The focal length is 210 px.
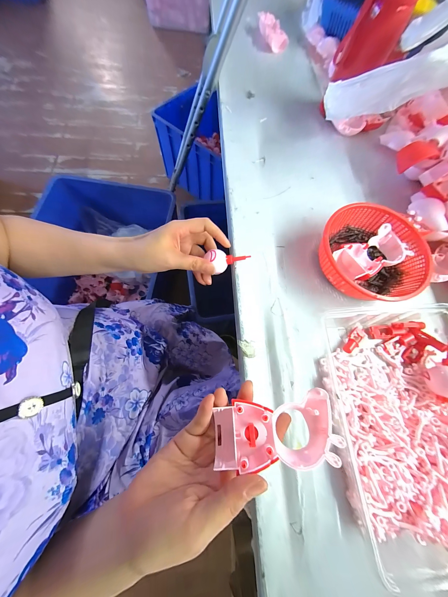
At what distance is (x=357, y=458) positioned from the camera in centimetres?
20.5

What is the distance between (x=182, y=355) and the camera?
0.468 meters

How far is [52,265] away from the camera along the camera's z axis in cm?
29.1

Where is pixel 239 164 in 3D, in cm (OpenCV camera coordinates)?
(2.6, -22.8, 35.3)

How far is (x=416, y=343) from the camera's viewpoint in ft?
0.837

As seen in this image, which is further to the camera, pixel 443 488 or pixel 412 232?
pixel 412 232

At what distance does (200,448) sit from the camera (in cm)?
19.0

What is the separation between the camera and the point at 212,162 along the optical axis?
0.923 metres

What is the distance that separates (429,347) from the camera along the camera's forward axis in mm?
253

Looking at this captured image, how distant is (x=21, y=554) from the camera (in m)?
0.157

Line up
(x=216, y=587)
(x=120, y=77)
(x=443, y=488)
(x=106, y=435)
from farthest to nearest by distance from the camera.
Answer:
1. (x=120, y=77)
2. (x=216, y=587)
3. (x=106, y=435)
4. (x=443, y=488)

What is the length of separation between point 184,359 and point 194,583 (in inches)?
33.19

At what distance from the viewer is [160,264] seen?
0.268 m

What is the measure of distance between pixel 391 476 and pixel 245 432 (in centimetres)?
14.7

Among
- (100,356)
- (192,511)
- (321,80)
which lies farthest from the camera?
(321,80)

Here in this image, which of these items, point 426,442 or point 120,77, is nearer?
point 426,442

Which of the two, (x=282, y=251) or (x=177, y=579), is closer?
(x=282, y=251)

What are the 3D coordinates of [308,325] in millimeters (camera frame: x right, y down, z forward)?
(108, 34, 263)

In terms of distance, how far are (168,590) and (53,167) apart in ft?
6.777

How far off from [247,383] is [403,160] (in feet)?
1.331

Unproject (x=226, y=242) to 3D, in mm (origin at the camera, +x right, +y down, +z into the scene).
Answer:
(4, -76, 284)

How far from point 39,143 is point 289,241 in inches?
75.35

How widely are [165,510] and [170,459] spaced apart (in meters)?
0.037
